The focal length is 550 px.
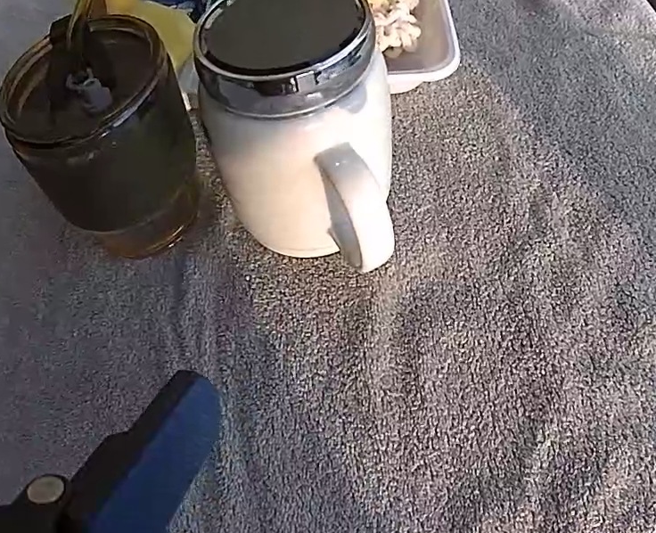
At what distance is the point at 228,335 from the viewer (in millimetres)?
270

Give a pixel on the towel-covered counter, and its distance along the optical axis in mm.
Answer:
(528,225), 279 mm

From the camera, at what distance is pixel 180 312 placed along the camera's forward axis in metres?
0.277

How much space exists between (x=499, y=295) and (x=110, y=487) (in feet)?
0.720

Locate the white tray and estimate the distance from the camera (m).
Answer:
(435, 60), 0.315 m

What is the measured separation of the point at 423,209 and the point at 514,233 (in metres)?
0.051

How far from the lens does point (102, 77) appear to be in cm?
22.8

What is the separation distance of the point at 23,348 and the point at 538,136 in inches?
13.09

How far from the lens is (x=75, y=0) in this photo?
458 mm

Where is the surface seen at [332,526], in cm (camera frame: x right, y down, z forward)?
(-0.2, 11.3, 22.0)

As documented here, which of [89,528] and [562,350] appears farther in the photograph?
[562,350]

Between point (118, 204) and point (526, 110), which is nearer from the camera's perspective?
point (118, 204)

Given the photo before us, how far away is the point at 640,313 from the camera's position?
0.803ft

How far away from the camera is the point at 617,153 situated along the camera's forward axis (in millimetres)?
296

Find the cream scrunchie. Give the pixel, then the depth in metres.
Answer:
[397, 28], 0.329 metres

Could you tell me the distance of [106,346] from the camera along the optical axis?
0.274 m

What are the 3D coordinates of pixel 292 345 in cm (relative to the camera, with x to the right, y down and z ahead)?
(-1.8, 3.8, 26.3)

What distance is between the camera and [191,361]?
0.264 metres

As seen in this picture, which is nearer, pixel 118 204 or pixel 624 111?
pixel 118 204

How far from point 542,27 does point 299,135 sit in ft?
0.860
